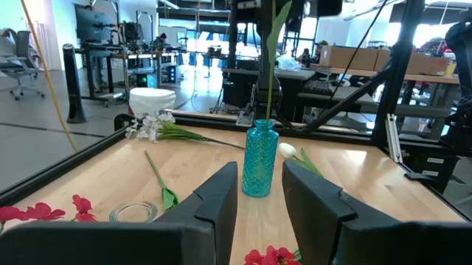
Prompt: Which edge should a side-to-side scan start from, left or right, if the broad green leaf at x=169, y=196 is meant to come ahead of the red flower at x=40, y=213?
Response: Right

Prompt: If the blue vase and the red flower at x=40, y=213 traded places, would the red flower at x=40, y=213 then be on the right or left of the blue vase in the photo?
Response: Right

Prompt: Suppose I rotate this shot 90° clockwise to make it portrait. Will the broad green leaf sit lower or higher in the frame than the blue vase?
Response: Higher

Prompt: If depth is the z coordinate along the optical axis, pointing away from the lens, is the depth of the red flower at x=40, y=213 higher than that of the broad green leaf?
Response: No

